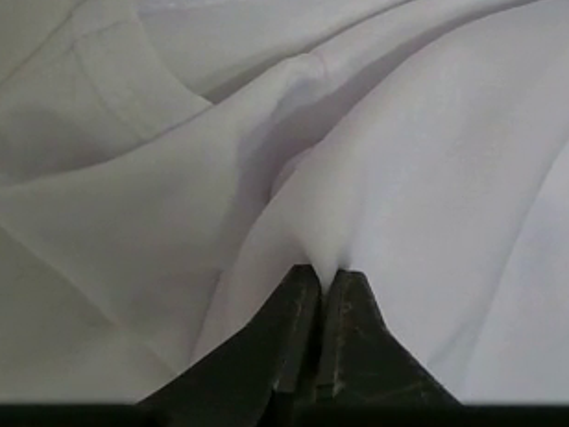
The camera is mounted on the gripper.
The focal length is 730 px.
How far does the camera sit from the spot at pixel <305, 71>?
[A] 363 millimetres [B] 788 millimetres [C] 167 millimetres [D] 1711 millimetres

[C] 167 millimetres

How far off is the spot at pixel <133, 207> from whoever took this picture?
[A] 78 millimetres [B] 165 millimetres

[B] 165 millimetres

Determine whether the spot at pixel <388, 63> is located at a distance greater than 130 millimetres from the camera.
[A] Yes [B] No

[A] Yes

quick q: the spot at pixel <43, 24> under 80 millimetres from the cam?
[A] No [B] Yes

[A] No

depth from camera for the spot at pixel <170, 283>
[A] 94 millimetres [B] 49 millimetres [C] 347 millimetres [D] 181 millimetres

[D] 181 millimetres

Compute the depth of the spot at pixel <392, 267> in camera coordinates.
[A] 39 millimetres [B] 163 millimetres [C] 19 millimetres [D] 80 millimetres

[B] 163 millimetres

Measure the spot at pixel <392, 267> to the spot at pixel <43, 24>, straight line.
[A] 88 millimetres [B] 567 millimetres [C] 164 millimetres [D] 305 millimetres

[A] 88 millimetres

